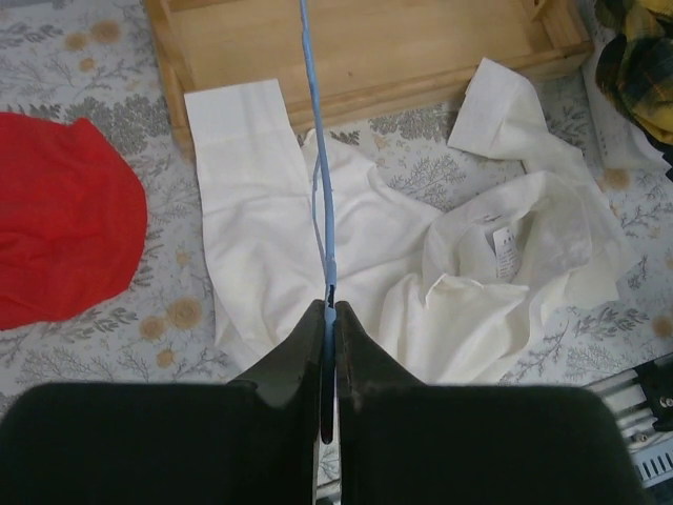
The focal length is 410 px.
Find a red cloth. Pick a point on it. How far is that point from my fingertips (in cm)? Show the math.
Where the fingertips would meet: pixel (328, 309), depth ≈ 14.9 cm
Red cloth: pixel (74, 207), depth ≈ 47.1 cm
Forward = object depth - fingertip depth = 47.1 - 14.9 = 32.2 cm
Right of the fingertips ≈ -30.5 cm
Down from the fingertips ≈ -7.7 cm
Distance = sqrt(forward^2 + right^2 + down^2) = sqrt(32.2^2 + (-30.5)^2 + (-7.7)^2) = 45.0 cm
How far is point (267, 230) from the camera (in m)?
0.47
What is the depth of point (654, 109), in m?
0.43
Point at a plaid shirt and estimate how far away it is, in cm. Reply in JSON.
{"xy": [634, 73], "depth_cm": 43.2}
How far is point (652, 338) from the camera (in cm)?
52.8
